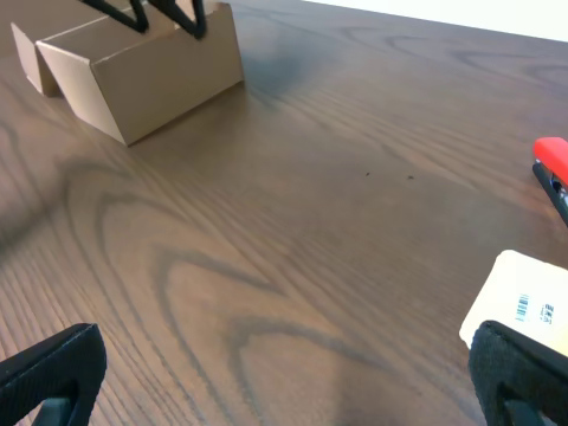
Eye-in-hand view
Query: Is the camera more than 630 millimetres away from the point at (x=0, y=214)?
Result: no
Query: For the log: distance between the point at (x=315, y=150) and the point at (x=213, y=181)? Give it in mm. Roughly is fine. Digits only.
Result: 108
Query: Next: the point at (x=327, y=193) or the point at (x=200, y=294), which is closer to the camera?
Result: point at (x=200, y=294)
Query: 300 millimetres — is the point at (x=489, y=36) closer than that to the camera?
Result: no
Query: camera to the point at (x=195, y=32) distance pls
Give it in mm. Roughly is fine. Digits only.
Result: 384
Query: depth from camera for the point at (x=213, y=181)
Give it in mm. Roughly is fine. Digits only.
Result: 378
